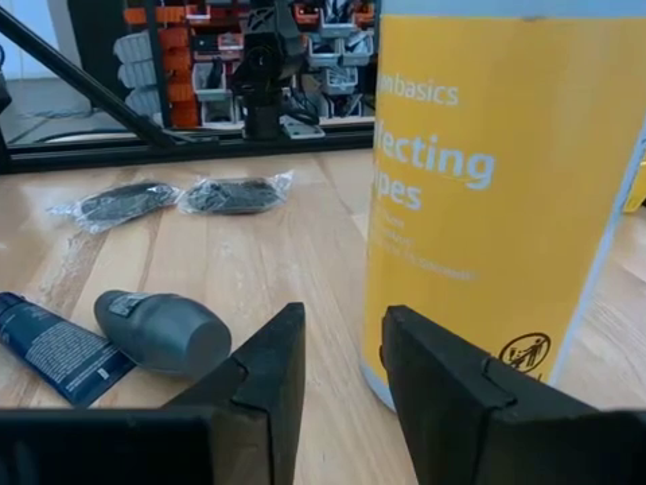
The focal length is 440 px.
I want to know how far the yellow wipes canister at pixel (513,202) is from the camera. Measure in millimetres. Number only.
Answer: 159
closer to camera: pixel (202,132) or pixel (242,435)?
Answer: pixel (242,435)
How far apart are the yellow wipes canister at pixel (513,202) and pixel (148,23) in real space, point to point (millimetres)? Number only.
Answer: 2535
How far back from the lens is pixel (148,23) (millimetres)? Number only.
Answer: 2214
